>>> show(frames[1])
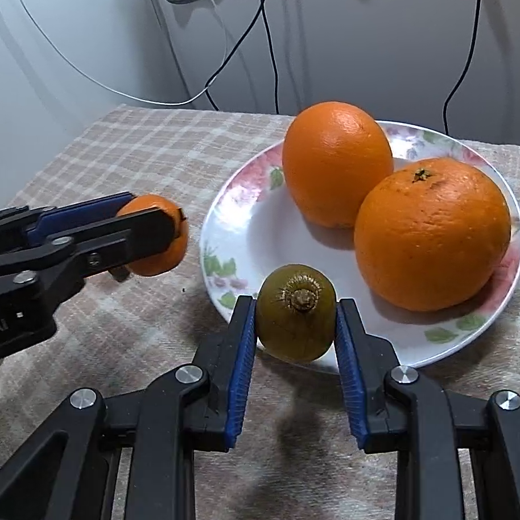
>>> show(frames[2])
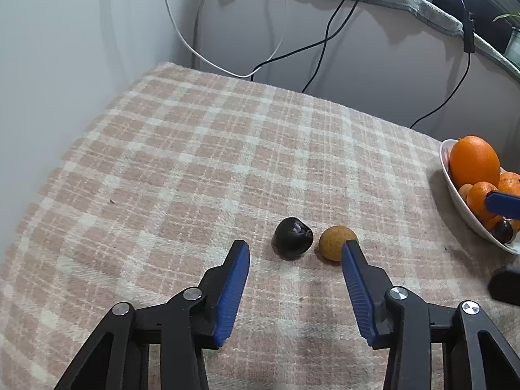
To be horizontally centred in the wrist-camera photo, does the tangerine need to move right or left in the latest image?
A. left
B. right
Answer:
A
